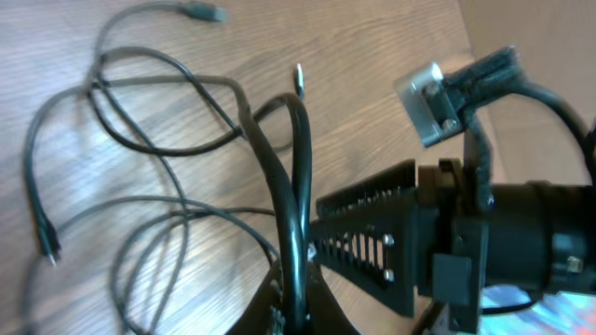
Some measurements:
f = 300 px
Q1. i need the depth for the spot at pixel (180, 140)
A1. 28.7cm, roughly.

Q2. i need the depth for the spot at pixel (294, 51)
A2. 38.3cm, roughly.

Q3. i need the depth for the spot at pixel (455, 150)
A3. 60.0cm, roughly.

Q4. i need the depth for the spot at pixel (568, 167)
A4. 70.8cm, roughly.

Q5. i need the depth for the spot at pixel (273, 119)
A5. 35.7cm, roughly.

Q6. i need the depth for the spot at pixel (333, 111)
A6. 42.0cm, roughly.

